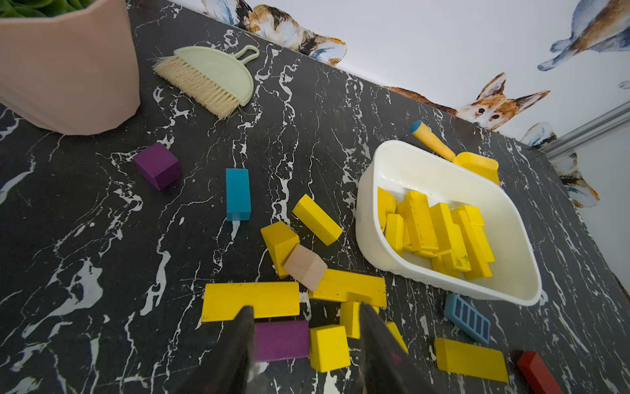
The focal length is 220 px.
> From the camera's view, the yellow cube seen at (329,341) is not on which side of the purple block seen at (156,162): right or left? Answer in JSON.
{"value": "left"}
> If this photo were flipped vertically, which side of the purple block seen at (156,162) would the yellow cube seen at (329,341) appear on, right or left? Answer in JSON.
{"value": "right"}
